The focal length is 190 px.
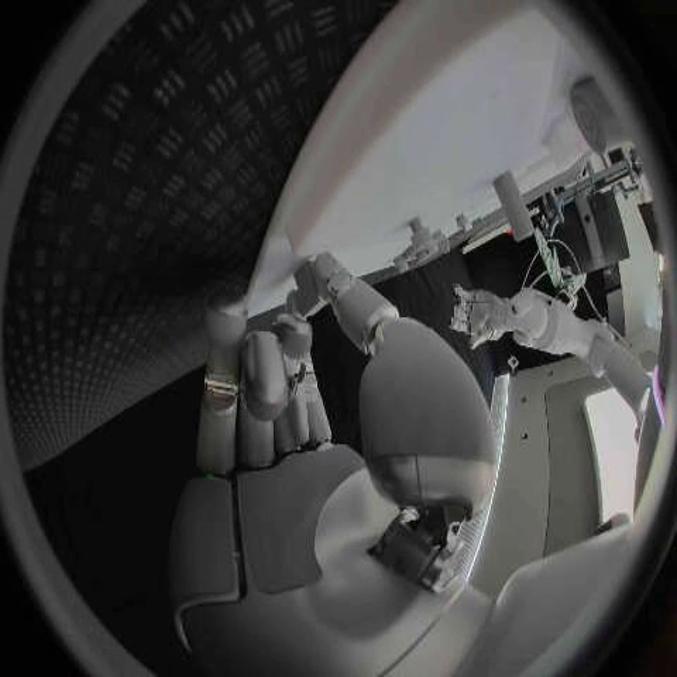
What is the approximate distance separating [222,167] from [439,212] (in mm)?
135

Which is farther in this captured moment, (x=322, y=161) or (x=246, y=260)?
(x=246, y=260)

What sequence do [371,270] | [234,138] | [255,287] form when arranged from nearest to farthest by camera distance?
1. [234,138]
2. [255,287]
3. [371,270]

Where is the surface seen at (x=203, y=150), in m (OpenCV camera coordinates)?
(-0.034, -0.039, 0.033)

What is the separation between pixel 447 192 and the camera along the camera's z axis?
8.2 centimetres

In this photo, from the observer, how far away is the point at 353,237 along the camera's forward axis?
8.9 cm

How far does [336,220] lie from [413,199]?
0.137 feet

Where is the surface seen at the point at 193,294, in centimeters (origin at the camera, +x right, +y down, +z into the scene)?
(-7.8, -2.0, 8.9)

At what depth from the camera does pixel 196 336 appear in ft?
0.462

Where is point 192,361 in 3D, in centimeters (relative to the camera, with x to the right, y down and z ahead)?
(-17.4, 2.4, 19.6)

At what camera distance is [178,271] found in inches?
2.58

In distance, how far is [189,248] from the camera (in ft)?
0.197

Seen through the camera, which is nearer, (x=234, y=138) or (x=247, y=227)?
(x=234, y=138)

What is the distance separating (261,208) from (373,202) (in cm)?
4.4

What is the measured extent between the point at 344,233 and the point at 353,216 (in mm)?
12

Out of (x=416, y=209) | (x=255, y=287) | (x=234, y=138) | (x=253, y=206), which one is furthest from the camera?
(x=255, y=287)

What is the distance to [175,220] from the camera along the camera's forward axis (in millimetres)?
45

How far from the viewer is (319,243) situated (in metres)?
0.076

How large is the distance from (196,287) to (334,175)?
0.084 m

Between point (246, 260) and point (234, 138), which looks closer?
point (234, 138)

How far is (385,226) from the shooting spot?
9.4 centimetres

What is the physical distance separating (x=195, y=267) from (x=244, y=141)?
54 millimetres

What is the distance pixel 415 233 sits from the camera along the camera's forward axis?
101mm
